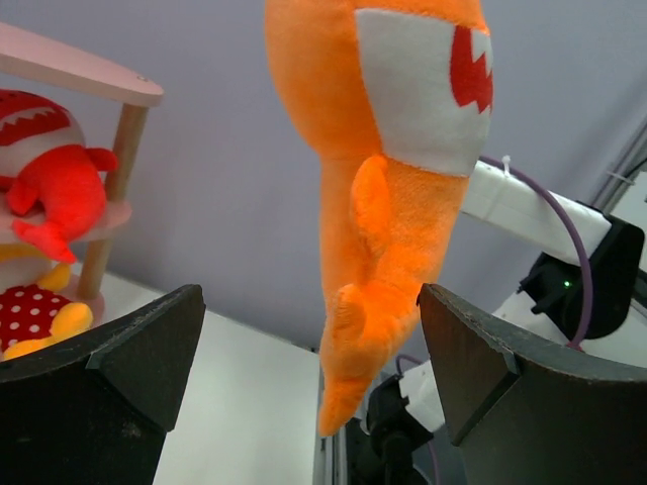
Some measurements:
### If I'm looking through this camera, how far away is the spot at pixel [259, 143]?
67.1 cm.

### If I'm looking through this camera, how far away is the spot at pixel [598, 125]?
65.1 cm.

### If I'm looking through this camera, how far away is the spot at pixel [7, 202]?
41.3 cm.

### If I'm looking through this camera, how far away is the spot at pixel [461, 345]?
10.6 cm.

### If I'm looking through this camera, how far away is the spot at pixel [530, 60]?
61.6 cm.

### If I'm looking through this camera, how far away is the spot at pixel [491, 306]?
77.9 cm.

